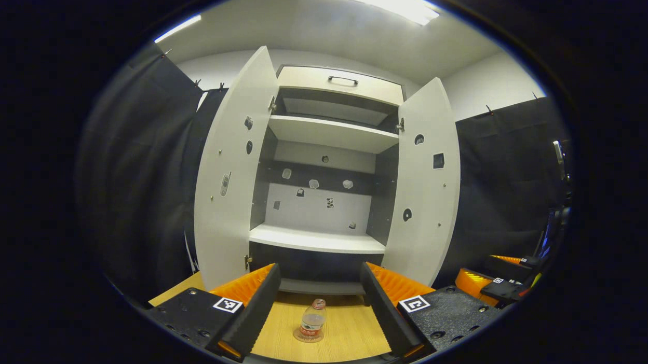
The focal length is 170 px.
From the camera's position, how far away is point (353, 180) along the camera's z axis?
788mm

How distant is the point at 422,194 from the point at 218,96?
4.773 ft

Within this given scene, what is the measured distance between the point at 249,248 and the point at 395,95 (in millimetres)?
841

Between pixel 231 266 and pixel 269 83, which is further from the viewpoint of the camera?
pixel 269 83

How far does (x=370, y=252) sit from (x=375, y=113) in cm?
64.6

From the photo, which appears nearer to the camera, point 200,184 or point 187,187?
point 200,184

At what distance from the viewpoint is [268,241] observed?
46.5cm

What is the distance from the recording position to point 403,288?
0.271 feet

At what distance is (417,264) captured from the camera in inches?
12.29

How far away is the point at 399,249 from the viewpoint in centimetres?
41.3

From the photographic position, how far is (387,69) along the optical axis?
1.224 meters

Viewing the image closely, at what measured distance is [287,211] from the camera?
754 millimetres

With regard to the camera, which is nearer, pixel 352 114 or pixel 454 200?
pixel 454 200

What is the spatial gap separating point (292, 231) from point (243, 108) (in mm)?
531

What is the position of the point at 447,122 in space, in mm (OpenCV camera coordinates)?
(299, -165, 294)

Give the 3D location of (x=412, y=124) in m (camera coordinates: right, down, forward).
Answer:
(0.290, -0.215, 0.459)

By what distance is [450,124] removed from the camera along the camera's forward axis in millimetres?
284

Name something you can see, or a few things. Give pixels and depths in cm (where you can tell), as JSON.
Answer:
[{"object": "ceiling light", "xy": [401, 6]}, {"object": "wooden table", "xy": [348, 333]}, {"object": "bottle", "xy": [312, 321]}, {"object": "open cabinet", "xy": [323, 151], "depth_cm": 79.2}]
